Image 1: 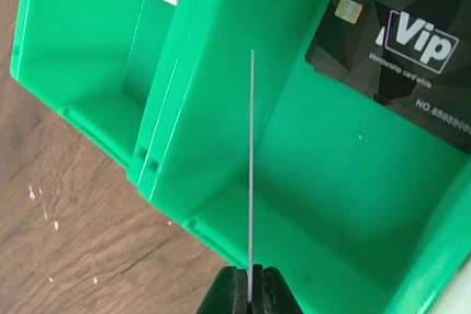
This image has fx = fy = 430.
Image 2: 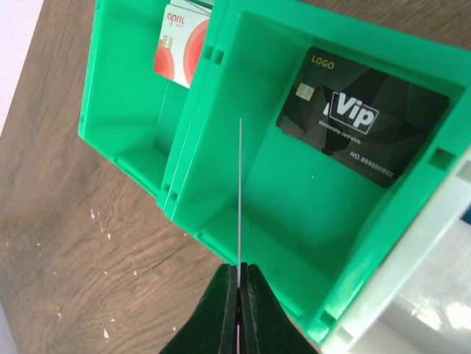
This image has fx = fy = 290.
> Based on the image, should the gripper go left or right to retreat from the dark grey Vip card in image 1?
Left
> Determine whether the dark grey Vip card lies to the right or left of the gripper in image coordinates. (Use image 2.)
Right
